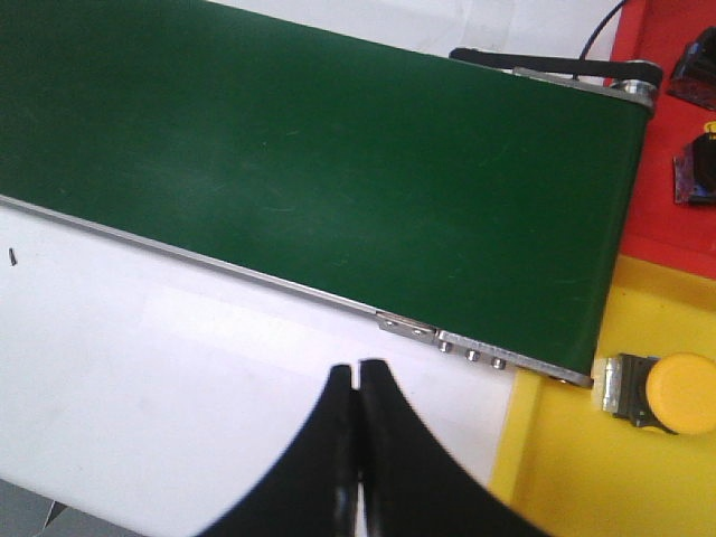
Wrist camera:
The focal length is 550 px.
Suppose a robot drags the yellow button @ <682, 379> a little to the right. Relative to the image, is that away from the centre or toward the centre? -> away from the centre
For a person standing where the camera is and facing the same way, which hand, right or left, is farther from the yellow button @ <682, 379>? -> left
